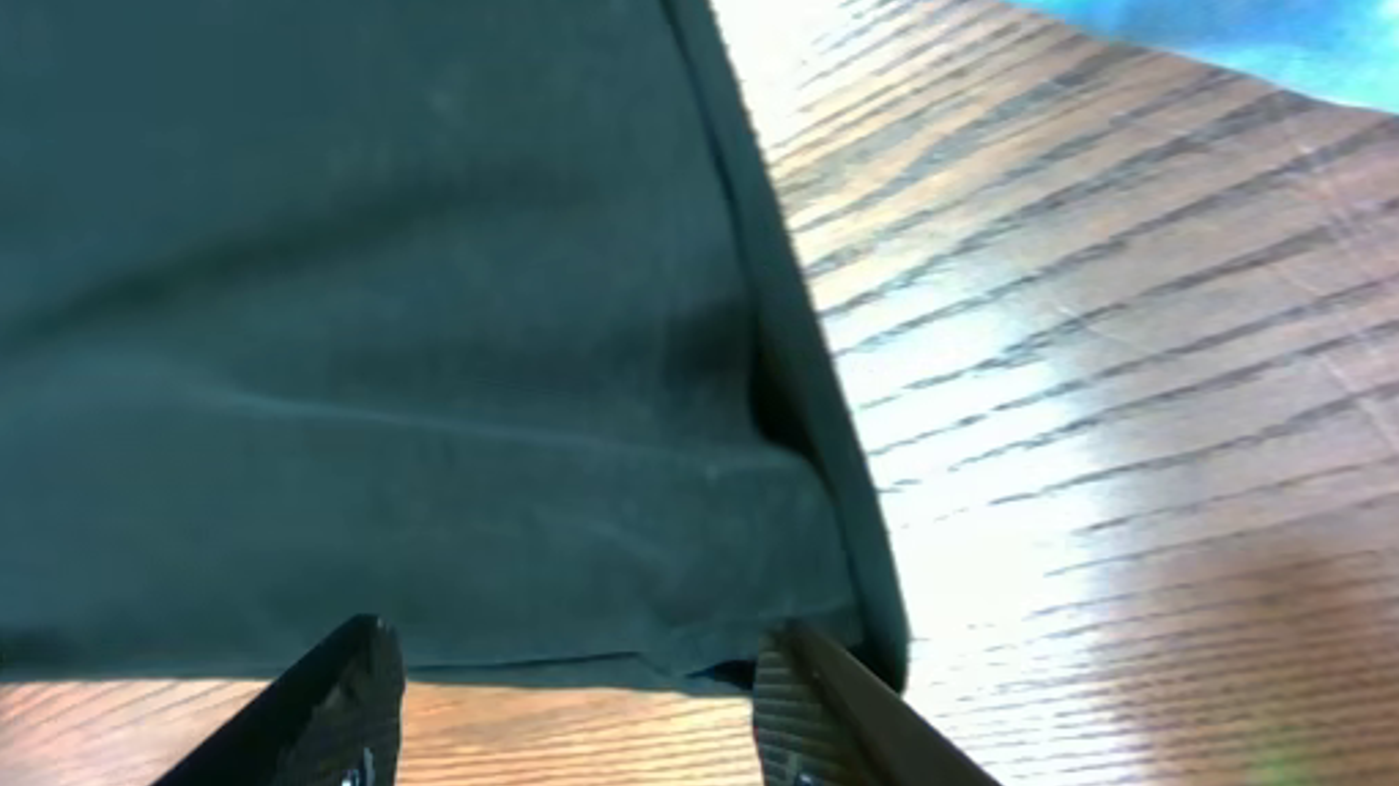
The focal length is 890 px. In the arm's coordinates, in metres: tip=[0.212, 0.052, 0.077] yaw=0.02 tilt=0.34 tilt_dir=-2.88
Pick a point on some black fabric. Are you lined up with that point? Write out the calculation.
Black fabric: pixel (258, 302)
Going straight down, the gripper lands at: (728, 310)
Error right in the image ≈ -0.106 m
Error up in the image ≈ -0.016 m
Image right, in the arm's axes = (cos(yaw), sin(yaw)) = (cos(0.02), sin(0.02)) = (1.000, 0.020)
Image up, in the arm's axes = (-sin(yaw), cos(yaw)) = (-0.020, 1.000)
Move = error right × image right + error up × image up = -0.106 × (1.000, 0.020) + (-0.016) × (-0.020, 1.000) = (-0.106, -0.018) m
New position = tip + move = (0.212, 0.052) + (-0.106, -0.018) = (0.106, 0.034) m
Length of the move = √((-0.106)² + (-0.018)²) = 0.108 m
Lined up (within 0.02 m)? 0.108 ≥ 0.02, so no
